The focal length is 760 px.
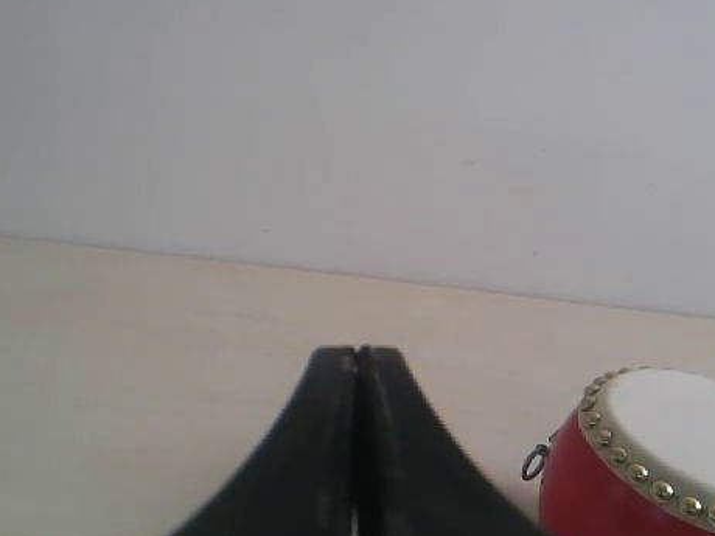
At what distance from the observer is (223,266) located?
0.690 meters

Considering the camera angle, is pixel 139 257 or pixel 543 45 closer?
pixel 543 45

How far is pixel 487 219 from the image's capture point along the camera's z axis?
0.688 metres

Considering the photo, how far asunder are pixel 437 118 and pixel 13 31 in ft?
1.140

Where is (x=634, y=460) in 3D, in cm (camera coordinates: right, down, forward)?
(11.7, 8.1, 33.4)

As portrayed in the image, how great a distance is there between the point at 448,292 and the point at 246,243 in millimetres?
191

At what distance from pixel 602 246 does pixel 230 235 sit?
33.8 centimetres

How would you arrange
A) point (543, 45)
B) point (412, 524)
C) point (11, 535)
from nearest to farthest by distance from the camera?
point (412, 524) → point (11, 535) → point (543, 45)

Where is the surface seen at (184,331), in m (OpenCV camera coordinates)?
(-0.129, 0.047, 0.578)

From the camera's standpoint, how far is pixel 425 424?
0.094 meters

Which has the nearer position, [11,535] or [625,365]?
[11,535]

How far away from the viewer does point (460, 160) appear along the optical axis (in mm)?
659

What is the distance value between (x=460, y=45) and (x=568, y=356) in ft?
0.877

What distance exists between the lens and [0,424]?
1.492 ft

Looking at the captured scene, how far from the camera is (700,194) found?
684mm

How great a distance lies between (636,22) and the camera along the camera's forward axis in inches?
23.96

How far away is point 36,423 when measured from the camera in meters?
0.461

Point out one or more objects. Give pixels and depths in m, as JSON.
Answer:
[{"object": "plain pale wall", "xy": [330, 47], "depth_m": 0.608}]
